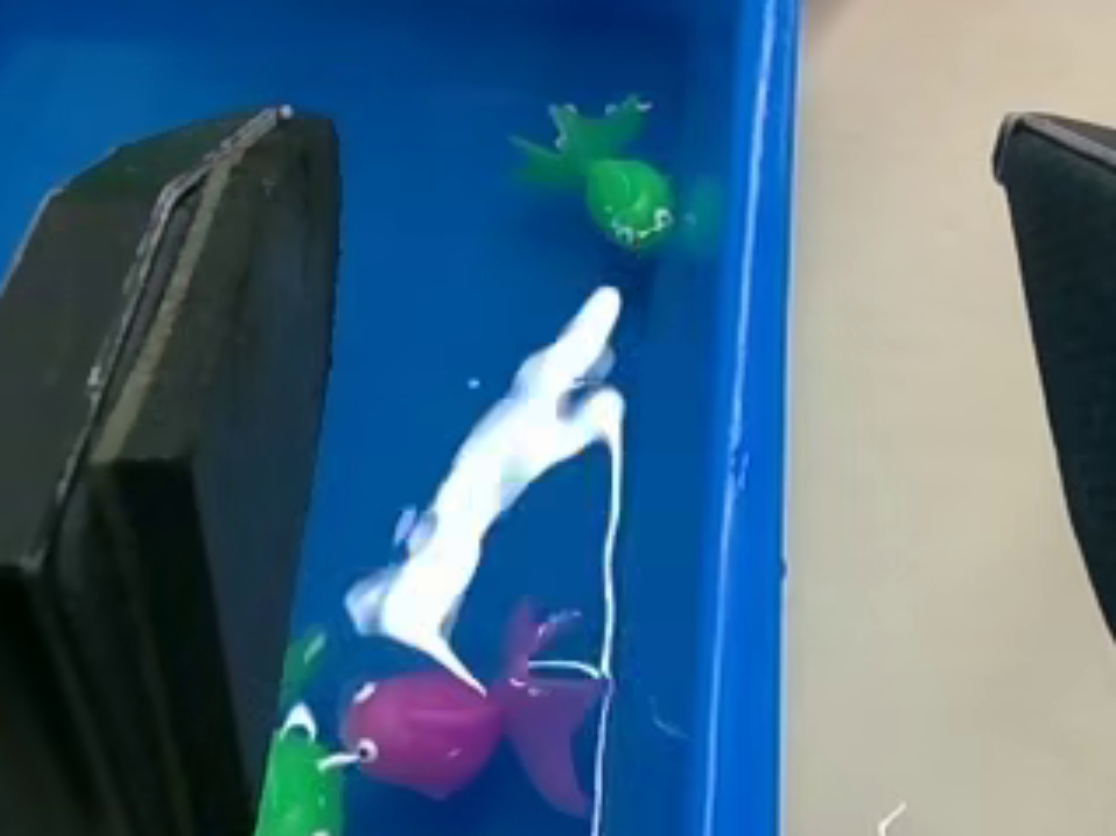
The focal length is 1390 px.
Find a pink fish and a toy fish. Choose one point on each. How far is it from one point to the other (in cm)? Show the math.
Pink fish: pixel (425, 736), depth ≈ 20.1 cm
Toy fish: pixel (627, 194), depth ≈ 27.1 cm
Gap in the image plane ≈ 8.7 cm
Depth gap = 27.1 - 20.1 = 7.0 cm
Straight-line distance = √(gap in the image plane² + depth gap²) = √(8.7² + 7.0²) = 11.2 cm
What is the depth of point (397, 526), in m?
0.229
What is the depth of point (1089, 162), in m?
0.084
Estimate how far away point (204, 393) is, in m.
0.061
